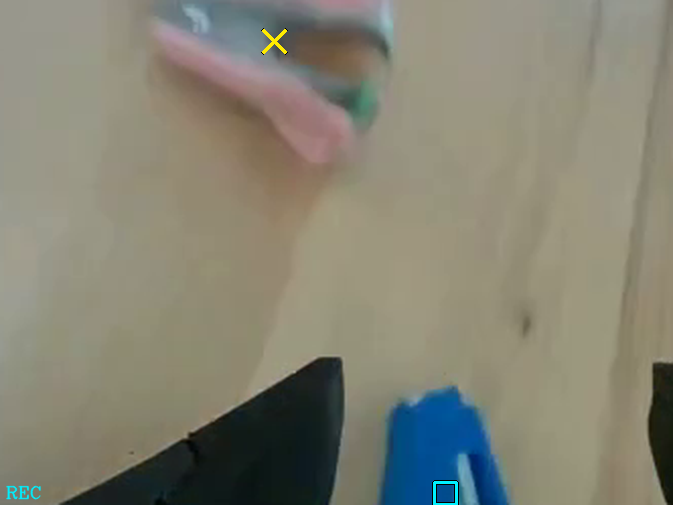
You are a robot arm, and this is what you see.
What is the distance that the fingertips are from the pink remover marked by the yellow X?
Approx. 0.108 m.

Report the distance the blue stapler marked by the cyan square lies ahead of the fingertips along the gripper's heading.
Approx. 0.025 m.

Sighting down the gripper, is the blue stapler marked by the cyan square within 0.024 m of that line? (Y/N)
N.

